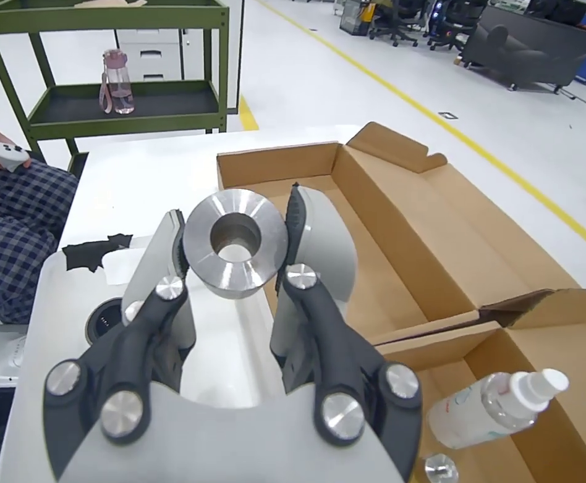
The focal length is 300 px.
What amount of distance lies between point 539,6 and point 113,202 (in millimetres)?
4220

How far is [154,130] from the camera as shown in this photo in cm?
89.8

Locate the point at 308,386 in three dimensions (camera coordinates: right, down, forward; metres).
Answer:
(0.003, 0.032, 0.068)

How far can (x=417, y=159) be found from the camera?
0.58 meters

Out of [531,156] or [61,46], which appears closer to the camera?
[531,156]

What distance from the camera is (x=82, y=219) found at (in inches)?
15.96

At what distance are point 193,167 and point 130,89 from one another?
2.334 feet

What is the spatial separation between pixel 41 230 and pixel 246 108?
1754mm

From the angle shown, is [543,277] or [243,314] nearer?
[243,314]

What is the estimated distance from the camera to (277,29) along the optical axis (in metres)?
3.65

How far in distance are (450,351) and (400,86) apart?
2931mm

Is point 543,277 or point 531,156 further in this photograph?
point 531,156

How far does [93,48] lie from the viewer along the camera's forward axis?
2.43 meters

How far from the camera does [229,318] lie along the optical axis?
1.129 ft

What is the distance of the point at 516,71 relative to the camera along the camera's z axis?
2975 mm

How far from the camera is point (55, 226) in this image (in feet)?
1.79

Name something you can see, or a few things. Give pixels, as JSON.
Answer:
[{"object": "metal ring", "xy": [234, 247]}]

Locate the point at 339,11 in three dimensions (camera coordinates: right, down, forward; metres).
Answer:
(0.801, -3.868, 4.699)
